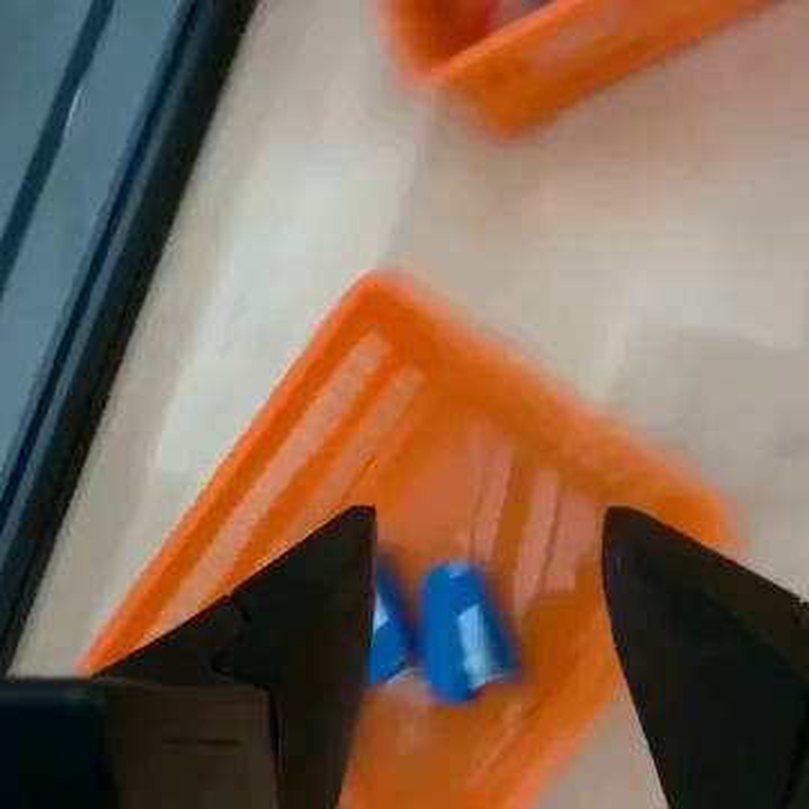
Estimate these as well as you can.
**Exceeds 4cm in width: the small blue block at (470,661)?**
No.

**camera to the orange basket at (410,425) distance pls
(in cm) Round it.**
The orange basket at (410,425) sits about 24cm away.

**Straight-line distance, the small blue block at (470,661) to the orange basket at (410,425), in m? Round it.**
Around 0.08m, point to point.

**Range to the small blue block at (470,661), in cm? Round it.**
Depth: 21cm.

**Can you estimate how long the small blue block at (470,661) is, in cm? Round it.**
My estimate is 3cm.

